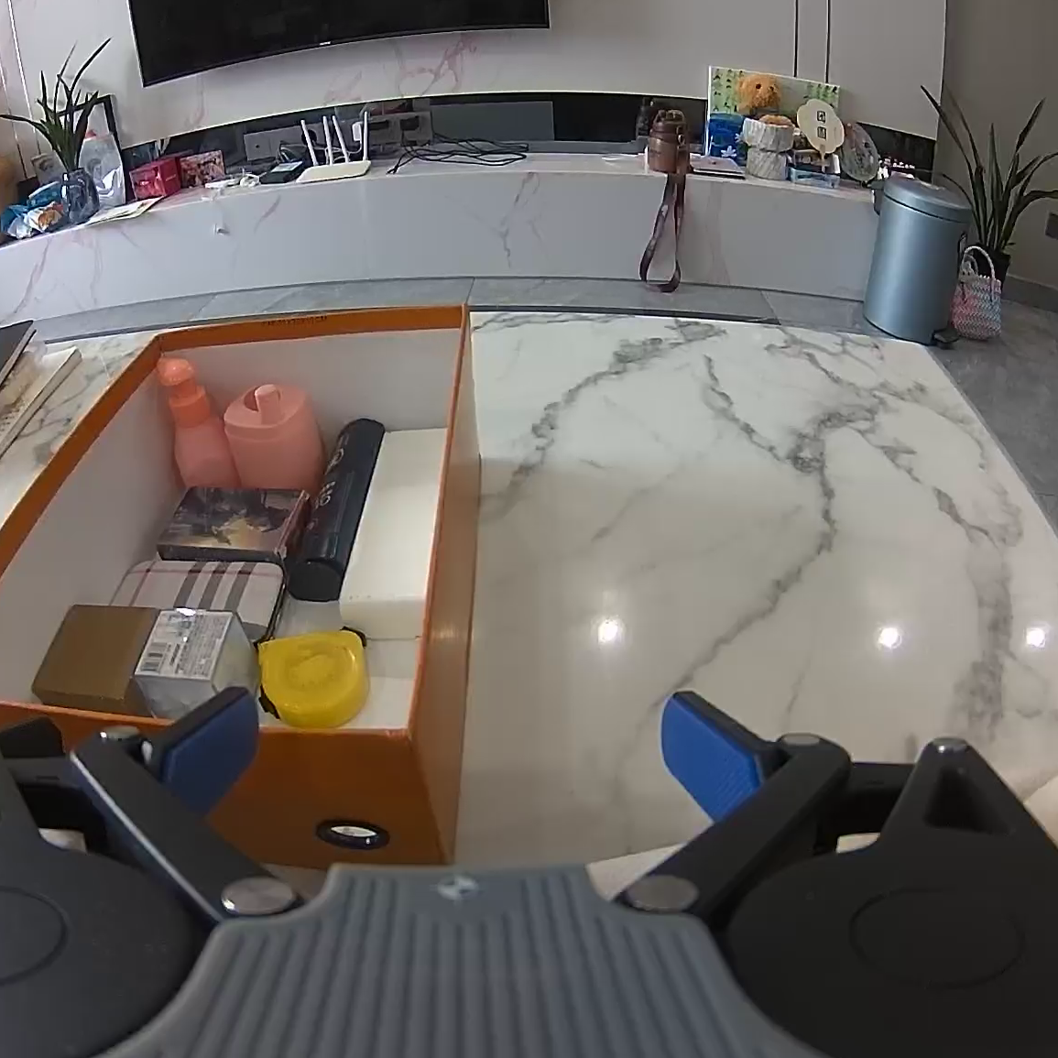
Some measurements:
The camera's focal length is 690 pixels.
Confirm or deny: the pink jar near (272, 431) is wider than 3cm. Yes.
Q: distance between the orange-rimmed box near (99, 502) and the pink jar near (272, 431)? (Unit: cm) 11.3cm.
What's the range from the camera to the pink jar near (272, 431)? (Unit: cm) 40.1cm.
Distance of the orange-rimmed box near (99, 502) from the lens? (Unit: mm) 349mm.
